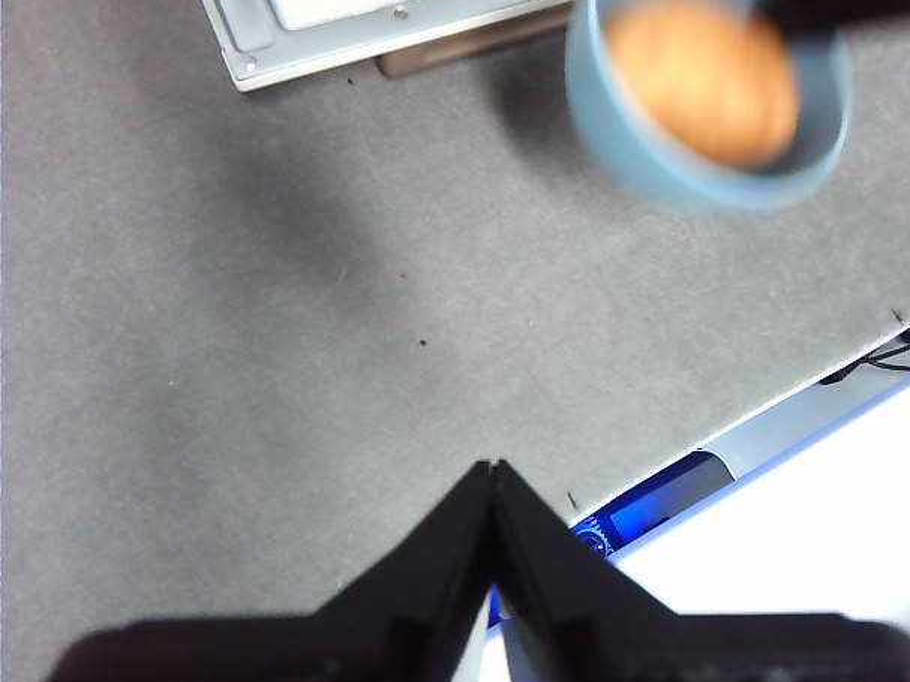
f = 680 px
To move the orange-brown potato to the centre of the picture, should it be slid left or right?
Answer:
Left.
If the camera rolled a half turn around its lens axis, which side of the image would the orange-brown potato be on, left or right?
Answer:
Left.
